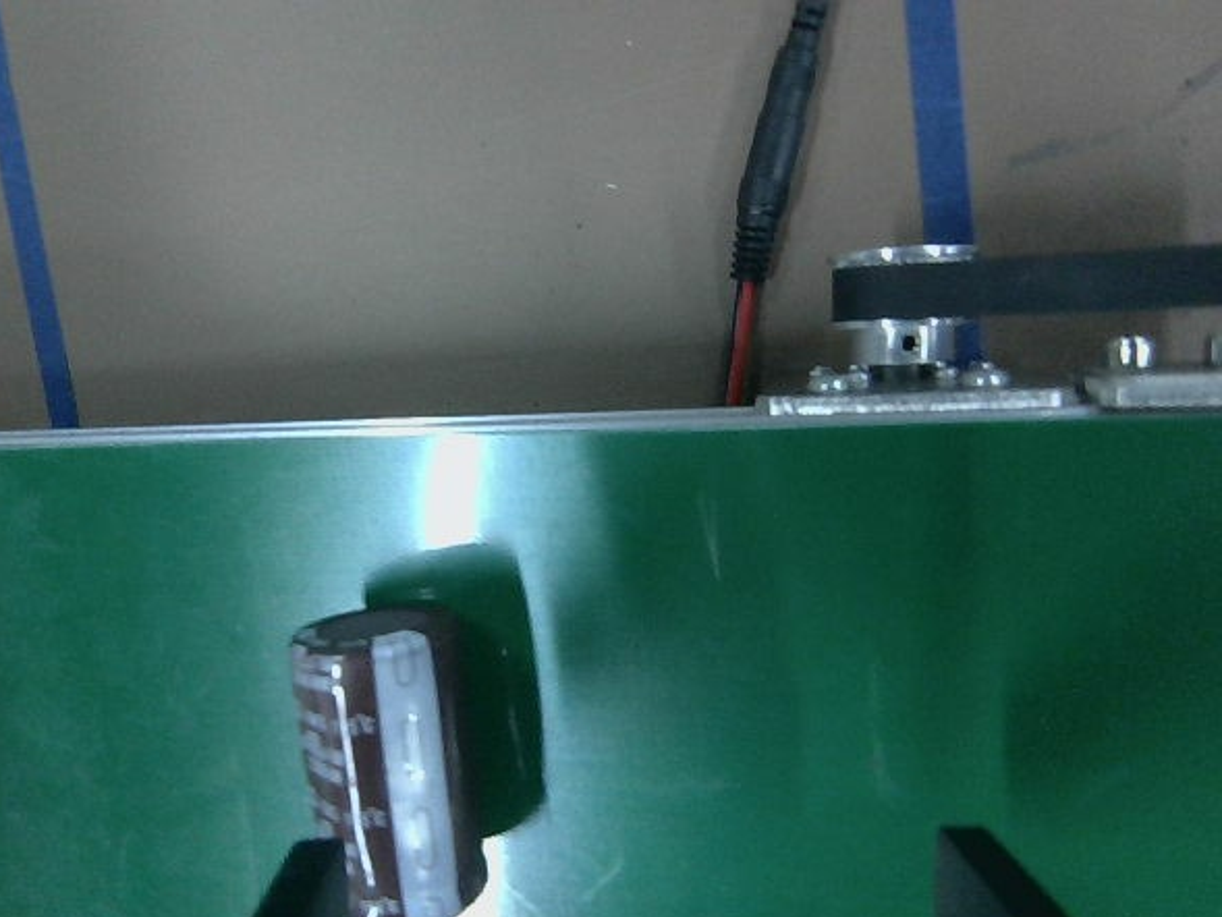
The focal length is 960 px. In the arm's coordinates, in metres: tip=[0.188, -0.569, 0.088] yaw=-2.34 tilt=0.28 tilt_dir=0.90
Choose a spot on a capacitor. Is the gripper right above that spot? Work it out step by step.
Capacitor: pixel (372, 673)
Spot straight below the gripper: (656, 804)
Error right in the image ≈ -0.046 m
Error up in the image ≈ 0.028 m
Image right, in the arm's axes = (cos(yaw), sin(yaw)) = (cos(-2.34), sin(-2.34)) = (-0.696, -0.718)
Image up, in the arm's axes = (-sin(yaw), cos(yaw)) = (0.718, -0.696)
Move = error right * image right + error up * image up = -0.046 * (-0.696, -0.718) + 0.028 * (0.718, -0.696) = (0.052, 0.014) m
Goal = tip + move = (0.188, -0.569) + (0.052, 0.014) = (0.240, -0.555) m
Distance to move = sqrt(0.052^2 + 0.014^2) = 0.054 m
Lined up (within 0.02 m)? 0.054 >= 0.02, so no
